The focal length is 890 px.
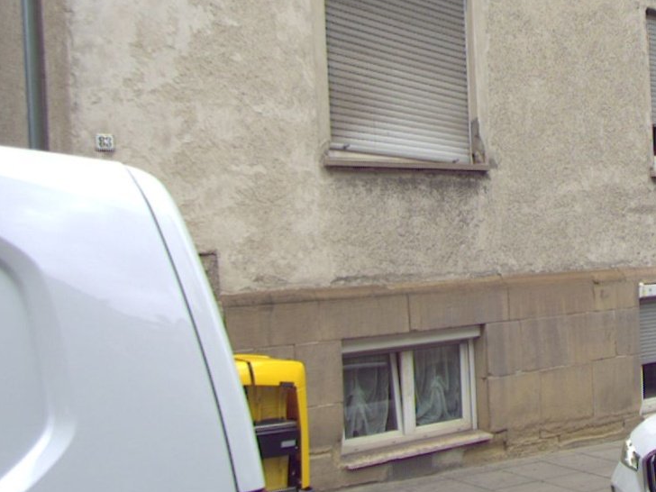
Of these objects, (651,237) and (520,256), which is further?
(651,237)

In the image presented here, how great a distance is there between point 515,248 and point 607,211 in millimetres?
1273

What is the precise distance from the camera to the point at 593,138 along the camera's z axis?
8478mm

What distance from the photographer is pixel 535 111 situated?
26.6ft

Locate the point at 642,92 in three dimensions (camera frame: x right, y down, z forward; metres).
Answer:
(3.29, -1.53, 8.87)

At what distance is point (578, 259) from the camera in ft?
27.3

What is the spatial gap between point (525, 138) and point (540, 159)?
0.26 meters

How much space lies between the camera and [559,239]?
324 inches

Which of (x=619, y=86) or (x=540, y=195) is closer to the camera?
(x=540, y=195)

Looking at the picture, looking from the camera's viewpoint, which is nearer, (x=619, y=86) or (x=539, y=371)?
(x=539, y=371)

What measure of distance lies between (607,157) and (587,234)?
799mm

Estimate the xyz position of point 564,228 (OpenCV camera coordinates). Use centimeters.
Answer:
(228, -17, 824)

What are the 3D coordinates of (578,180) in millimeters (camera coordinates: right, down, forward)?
(2462, -614, 8365)

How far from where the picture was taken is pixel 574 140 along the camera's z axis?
8334mm

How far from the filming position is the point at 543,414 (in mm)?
7923

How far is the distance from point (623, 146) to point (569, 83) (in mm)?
908

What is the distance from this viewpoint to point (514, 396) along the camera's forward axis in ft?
25.5

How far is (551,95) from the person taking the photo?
8225 millimetres

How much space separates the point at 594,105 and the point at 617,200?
0.94m

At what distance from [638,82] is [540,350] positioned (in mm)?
2987

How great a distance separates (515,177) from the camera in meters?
7.97
